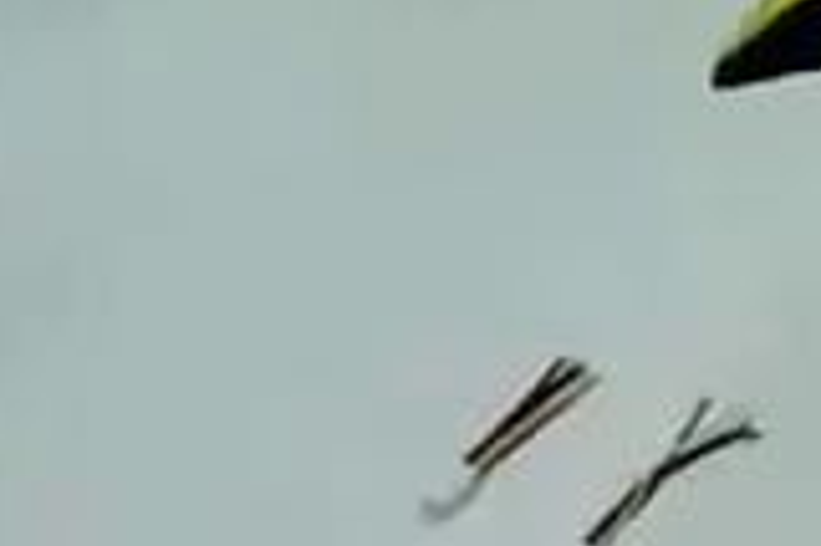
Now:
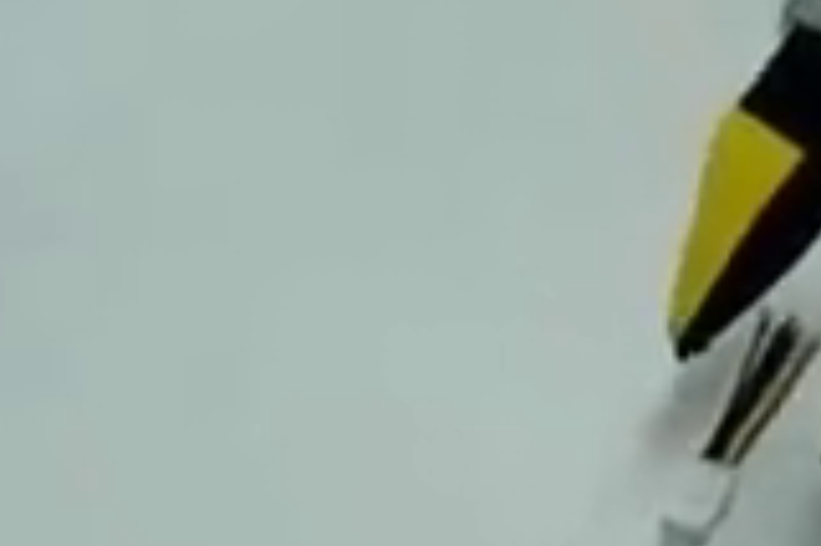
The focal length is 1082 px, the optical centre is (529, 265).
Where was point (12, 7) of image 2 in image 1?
[101, 73]
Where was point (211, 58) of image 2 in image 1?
[238, 130]
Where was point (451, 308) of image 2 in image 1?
[347, 342]
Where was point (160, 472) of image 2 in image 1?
[140, 442]
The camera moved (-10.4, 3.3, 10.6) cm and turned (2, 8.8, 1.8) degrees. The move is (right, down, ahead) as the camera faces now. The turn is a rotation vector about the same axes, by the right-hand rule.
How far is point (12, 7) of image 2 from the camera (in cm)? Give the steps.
Same point in image 1: (101, 73)
Lens distortion: too large to triangulate
Estimated depth ~ 43.6 cm
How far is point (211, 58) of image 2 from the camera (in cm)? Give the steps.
Same point in image 1: (238, 130)
Lens distortion: too large to triangulate
Estimated depth ~ 38.6 cm
